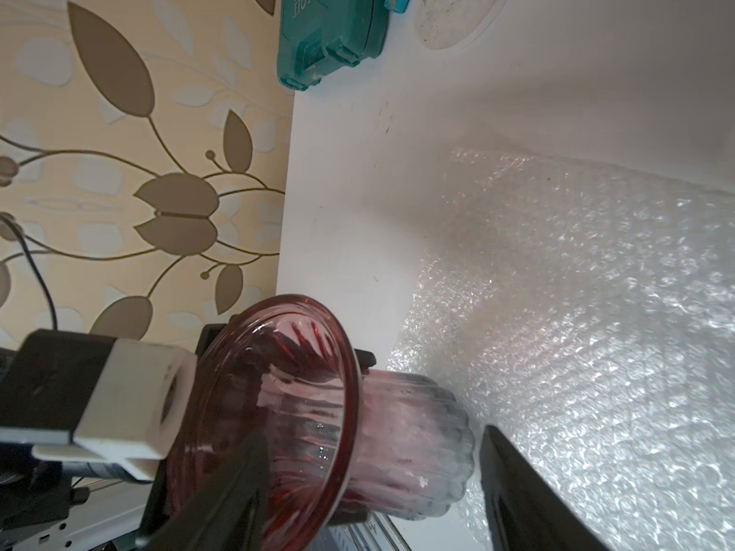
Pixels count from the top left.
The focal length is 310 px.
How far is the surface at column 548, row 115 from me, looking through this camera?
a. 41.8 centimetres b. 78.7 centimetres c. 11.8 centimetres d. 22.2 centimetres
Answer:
d.
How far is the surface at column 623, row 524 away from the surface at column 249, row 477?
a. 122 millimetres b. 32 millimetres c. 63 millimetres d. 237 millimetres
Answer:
d.
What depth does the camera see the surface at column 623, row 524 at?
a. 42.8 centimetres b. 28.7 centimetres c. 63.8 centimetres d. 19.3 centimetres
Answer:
d.
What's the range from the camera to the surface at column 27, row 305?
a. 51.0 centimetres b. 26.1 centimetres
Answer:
a.
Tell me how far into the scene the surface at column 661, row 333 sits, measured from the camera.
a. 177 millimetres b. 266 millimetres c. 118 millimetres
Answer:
a.
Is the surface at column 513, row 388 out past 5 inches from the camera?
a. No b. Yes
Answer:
b.
